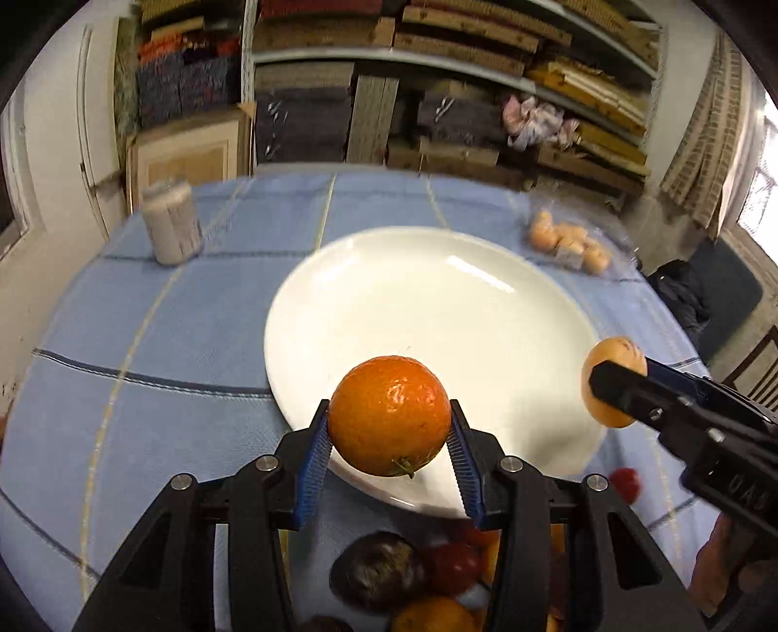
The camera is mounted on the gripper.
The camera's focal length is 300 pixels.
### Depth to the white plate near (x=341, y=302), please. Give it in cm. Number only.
23.7

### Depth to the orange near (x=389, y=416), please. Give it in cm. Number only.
9.1

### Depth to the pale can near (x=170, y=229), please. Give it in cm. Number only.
23.6

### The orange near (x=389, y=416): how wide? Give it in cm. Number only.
4.4

